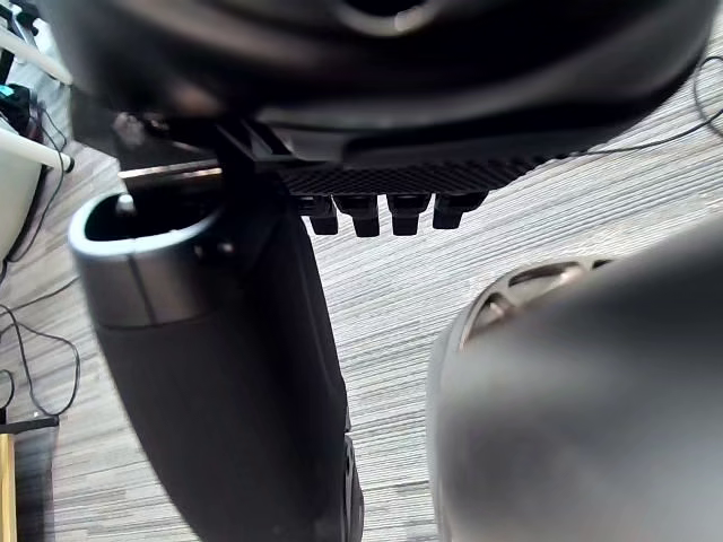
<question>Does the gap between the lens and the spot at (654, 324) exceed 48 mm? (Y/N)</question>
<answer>Y</answer>
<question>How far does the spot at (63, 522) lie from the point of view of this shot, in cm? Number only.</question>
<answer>84.5</answer>
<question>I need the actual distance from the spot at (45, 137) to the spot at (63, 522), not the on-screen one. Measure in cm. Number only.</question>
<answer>124.3</answer>
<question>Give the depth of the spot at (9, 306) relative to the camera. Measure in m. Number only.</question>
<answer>1.110</answer>
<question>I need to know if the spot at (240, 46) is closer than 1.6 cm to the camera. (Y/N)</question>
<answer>N</answer>
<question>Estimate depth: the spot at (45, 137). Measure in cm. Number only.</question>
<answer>118.6</answer>
